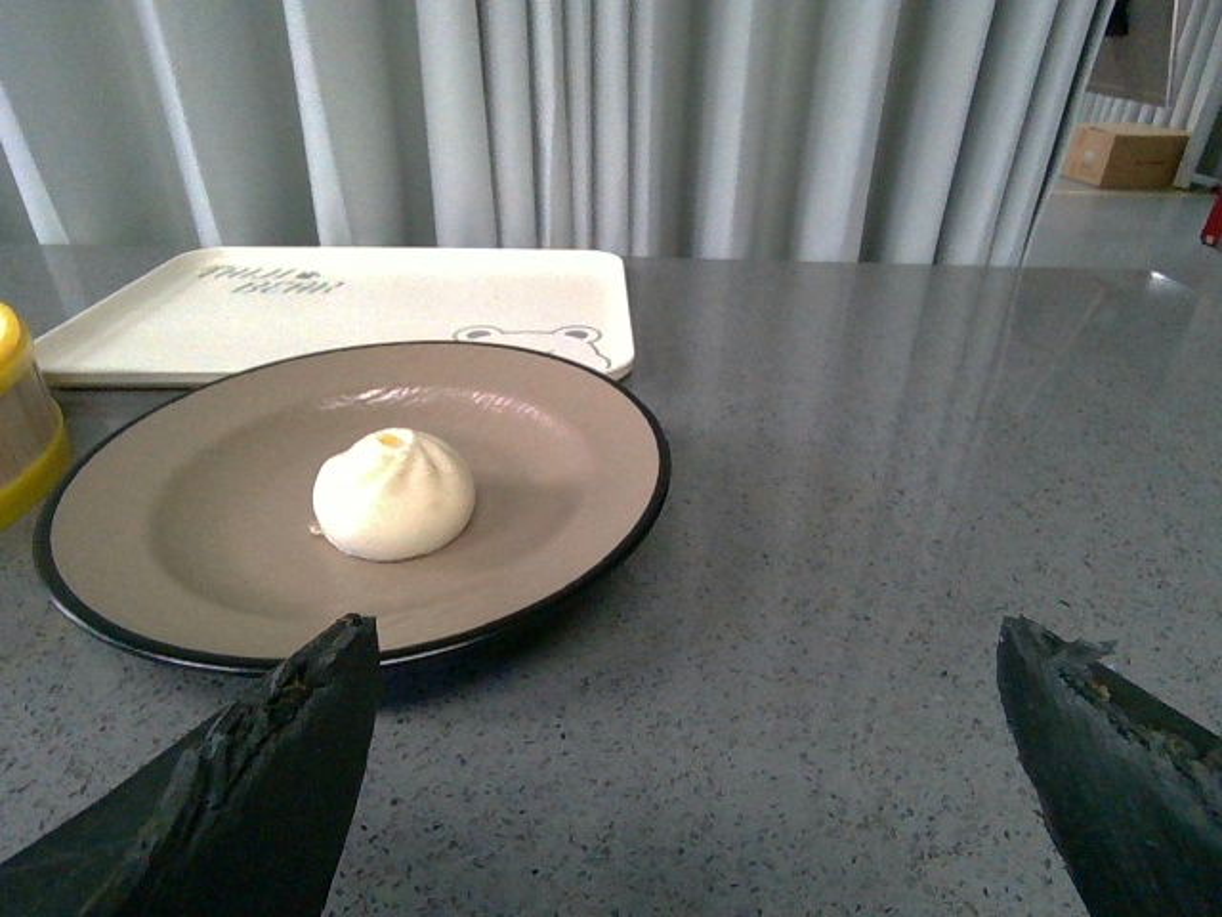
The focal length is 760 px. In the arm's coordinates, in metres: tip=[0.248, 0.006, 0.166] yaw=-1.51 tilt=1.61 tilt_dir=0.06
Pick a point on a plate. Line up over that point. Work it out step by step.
Plate: pixel (180, 549)
Going straight down, the gripper lands: below the picture
Gap right in the picture: about -0.164 m
Gap up in the picture: about 0.144 m
Picture right, in the arm's axes = (cos(yaw), sin(yaw)) = (cos(-1.51), sin(-1.51)) = (0.061, -0.998)
Picture up, in the arm's axes = (-sin(yaw), cos(yaw)) = (0.998, 0.061)
Move = gap right * picture right + gap up * picture up = -0.164 * (0.061, -0.998) + 0.144 * (0.998, 0.061) = (0.134, 0.172) m
Target = tip + move = (0.248, 0.006) + (0.134, 0.172) = (0.382, 0.178) m
Distance to move = sqrt(0.134^2 + 0.172^2) = 0.218 m
Already lined up (within 0.02 m)? 0.218 >= 0.02, so no
